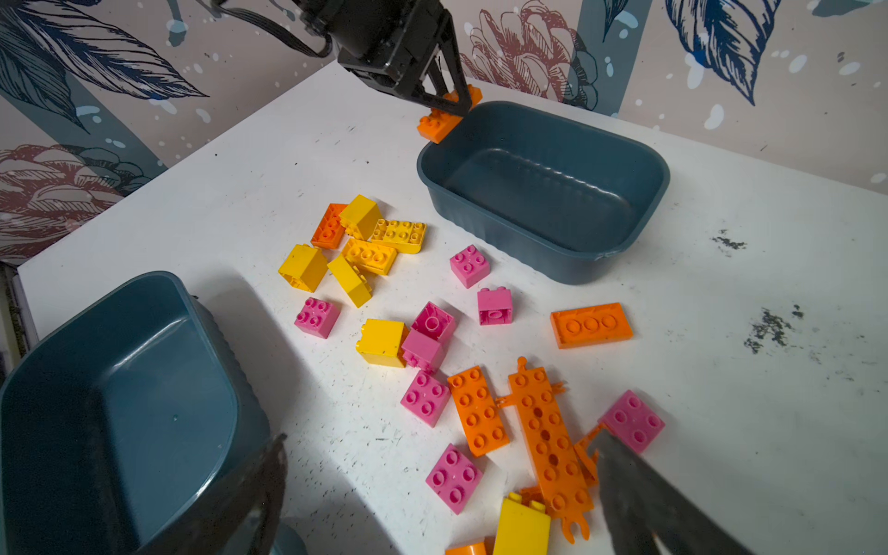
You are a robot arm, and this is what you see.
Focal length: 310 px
how far left or right do the fingers have to go to be in line with the pink brick at x=319, y=315
Use cm. Round it.
=> left: 13 cm
does the gripper need to shift right to line up with the pink square lego at x=630, y=419
=> yes
How far to go forward till I'm level with the pink brick at x=319, y=315 in cm? Round it.
=> 21 cm
Where does the orange brick at x=596, y=324 sit laterally compared with the fingertips in cm? Round it.
=> right: 14 cm
